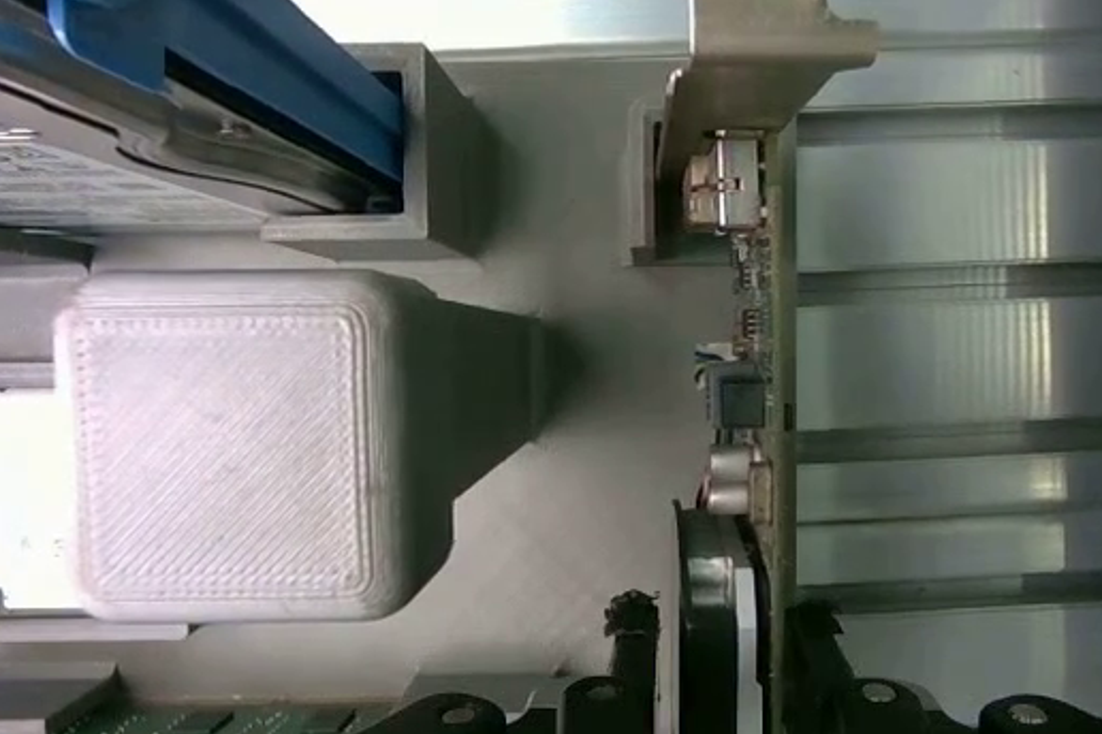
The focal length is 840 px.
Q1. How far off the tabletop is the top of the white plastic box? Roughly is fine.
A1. Its top is 0.14 meters up.

